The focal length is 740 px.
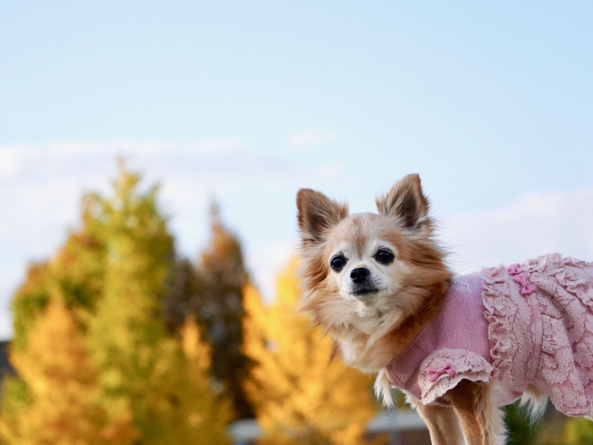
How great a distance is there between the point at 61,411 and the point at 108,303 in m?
2.98

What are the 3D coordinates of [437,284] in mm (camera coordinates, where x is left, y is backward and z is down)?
(-760, -3966, 333)

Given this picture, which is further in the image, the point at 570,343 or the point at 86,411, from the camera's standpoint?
the point at 86,411

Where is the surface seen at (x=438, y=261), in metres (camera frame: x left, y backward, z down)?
(-0.78, -4.07, 0.22)

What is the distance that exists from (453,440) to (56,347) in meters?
18.1

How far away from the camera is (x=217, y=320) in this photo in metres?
31.5

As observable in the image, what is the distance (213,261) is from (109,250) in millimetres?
11608

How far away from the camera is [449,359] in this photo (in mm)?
3705

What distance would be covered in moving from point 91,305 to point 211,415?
7418mm

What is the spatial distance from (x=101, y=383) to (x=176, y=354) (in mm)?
2097

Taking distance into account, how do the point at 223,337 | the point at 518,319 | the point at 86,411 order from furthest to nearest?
1. the point at 223,337
2. the point at 86,411
3. the point at 518,319

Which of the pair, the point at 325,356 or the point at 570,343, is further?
the point at 325,356

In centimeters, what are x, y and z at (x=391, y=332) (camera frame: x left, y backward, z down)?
(-51, -393, 59)

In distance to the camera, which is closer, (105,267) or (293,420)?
(293,420)

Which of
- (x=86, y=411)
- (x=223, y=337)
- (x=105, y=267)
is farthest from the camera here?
(x=223, y=337)

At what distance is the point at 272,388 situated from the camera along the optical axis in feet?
67.1

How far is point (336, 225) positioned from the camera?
14.1ft

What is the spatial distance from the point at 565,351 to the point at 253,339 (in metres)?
17.9

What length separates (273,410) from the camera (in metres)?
20.1

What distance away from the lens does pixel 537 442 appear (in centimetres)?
2328

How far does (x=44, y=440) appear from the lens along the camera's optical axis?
19183 mm

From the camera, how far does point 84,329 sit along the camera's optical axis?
24.7 m

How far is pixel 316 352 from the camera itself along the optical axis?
18917 mm
